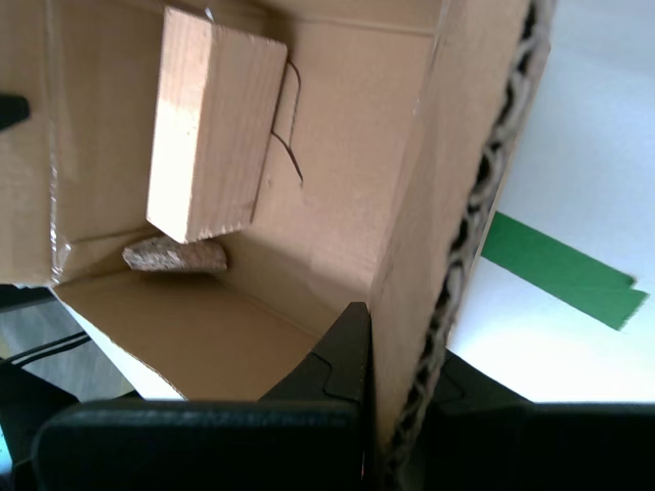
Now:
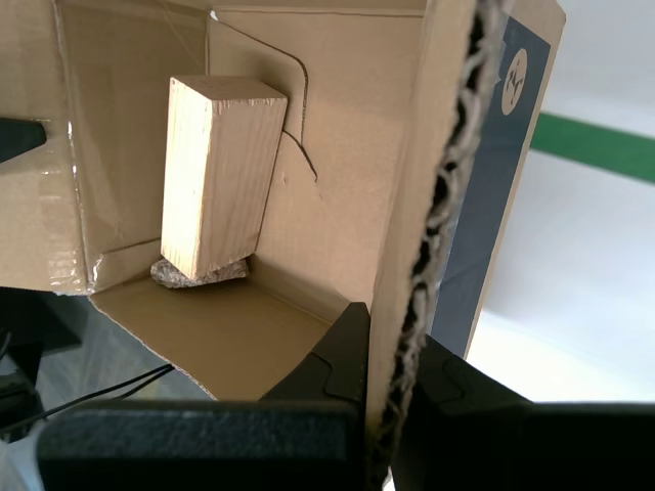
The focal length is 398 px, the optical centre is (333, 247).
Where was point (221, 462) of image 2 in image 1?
on the gripper
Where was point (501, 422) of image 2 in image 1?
on the gripper
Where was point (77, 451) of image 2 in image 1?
on the gripper
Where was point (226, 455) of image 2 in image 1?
on the gripper
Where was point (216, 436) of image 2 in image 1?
on the gripper
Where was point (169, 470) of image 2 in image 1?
on the gripper
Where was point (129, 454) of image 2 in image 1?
on the gripper
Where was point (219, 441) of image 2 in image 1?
on the gripper
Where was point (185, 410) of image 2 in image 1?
on the gripper
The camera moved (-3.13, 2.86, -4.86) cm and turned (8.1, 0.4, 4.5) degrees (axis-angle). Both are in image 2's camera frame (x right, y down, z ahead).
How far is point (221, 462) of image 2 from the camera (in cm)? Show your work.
Same point in image 1: it moves with the camera, so can't triangulate
Estimated depth: about 3.6 cm
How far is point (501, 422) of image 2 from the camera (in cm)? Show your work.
Same point in image 1: it moves with the camera, so can't triangulate
Estimated depth: about 3.9 cm
